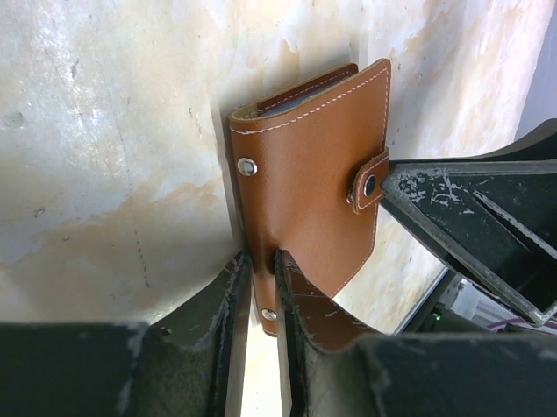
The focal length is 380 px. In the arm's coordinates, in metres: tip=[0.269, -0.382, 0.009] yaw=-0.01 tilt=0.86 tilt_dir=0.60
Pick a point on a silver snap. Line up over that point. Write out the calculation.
Silver snap: pixel (246, 164)
Spot straight below the gripper: (247, 253)
Error right in the image ≈ -0.010 m
Error up in the image ≈ 0.042 m
Image right, in the arm's axes = (cos(yaw), sin(yaw)) = (cos(-0.01), sin(-0.01)) = (1.000, -0.010)
Image up, in the arm's axes = (-sin(yaw), cos(yaw)) = (0.010, 1.000)
Move = error right × image right + error up × image up = -0.010 × (1.000, -0.010) + 0.042 × (0.010, 1.000) = (-0.010, 0.042) m
Goal = tip + move = (0.269, -0.382) + (-0.010, 0.042) = (0.259, -0.340) m
Length of the move = √((-0.010)² + 0.042²) = 0.043 m
Already lined up (within 0.02 m)? 0.043 ≥ 0.02, so no
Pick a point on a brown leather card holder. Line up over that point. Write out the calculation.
Brown leather card holder: pixel (310, 152)
Spot straight below the gripper: (247, 253)
Error right in the image ≈ 0.016 m
Error up in the image ≈ 0.042 m
Image right, in the arm's axes = (cos(yaw), sin(yaw)) = (cos(-0.01), sin(-0.01)) = (1.000, -0.010)
Image up, in the arm's axes = (-sin(yaw), cos(yaw)) = (0.010, 1.000)
Move = error right × image right + error up × image up = 0.016 × (1.000, -0.010) + 0.042 × (0.010, 1.000) = (0.016, 0.042) m
Goal = tip + move = (0.269, -0.382) + (0.016, 0.042) = (0.285, -0.340) m
Length of the move = √(0.016² + 0.042²) = 0.045 m
Already lined up (within 0.02 m)? 0.045 ≥ 0.02, so no
